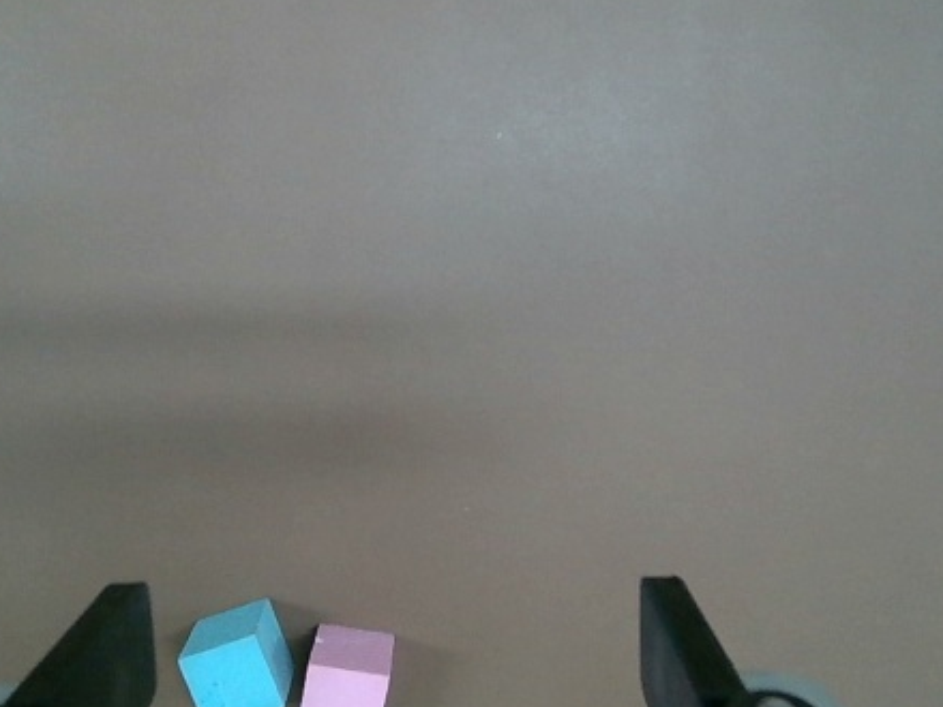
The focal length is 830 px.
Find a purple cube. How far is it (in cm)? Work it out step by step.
Location: (350, 660)
Edge pixels: (304, 681), (387, 695)
Size in the image = √((387 − 304)² + (695 − 681)²) = 84 px
Physical size ≈ 6.0 cm
Depth = focal length × physical size / size in the image = 830 × 6.0 / 84 = 59.3 cm
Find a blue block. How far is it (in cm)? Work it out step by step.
Location: (236, 658)
Edge pixels: (187, 683), (288, 649)
Size in the image = √((288 − 187)² + (683 − 649)²) = 107 px
Physical size ≈ 7.5 cm
Depth = focal length × physical size / size in the image = 830 × 7.5 / 107 = 58.2 cm
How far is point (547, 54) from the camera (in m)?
0.60
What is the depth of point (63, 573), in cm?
63.6
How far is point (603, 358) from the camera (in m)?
0.62
